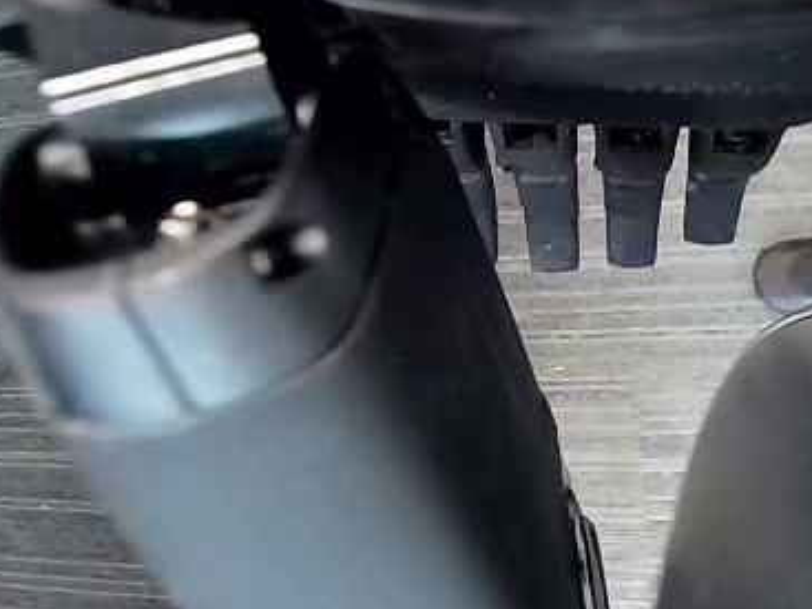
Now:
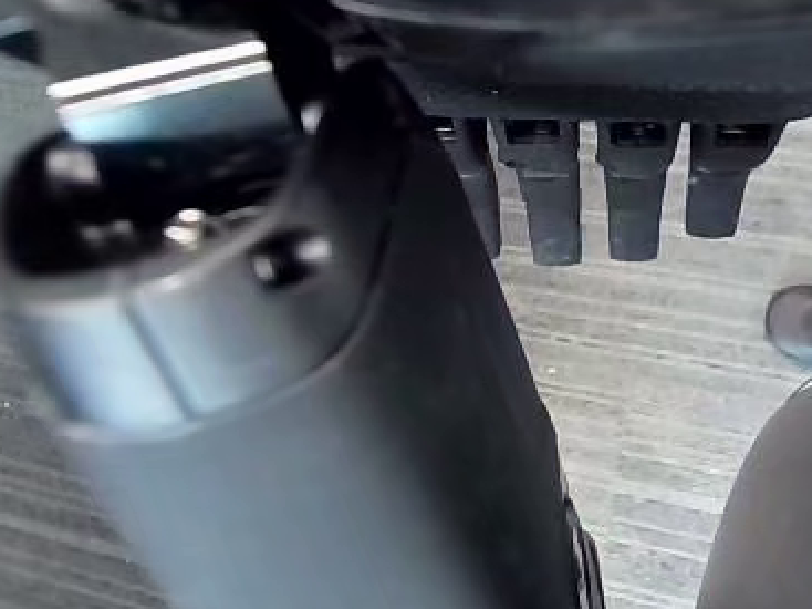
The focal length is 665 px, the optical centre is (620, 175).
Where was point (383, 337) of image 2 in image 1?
on the gripper
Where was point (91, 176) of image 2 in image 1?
on the gripper
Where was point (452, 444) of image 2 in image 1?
on the gripper
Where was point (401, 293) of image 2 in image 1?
on the gripper
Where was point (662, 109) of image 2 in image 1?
on the gripper
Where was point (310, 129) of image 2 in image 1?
on the gripper
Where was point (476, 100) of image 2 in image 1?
on the gripper
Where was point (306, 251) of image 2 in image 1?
on the gripper
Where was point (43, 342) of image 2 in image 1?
on the gripper
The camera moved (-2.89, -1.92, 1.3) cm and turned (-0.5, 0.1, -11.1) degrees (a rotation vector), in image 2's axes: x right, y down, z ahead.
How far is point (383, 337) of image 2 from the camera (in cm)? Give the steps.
In image 1: it moves with the camera, so can't triangulate
Depth ≈ 5.6 cm
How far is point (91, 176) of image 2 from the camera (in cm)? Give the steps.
In image 1: it moves with the camera, so can't triangulate
Depth ≈ 5.3 cm
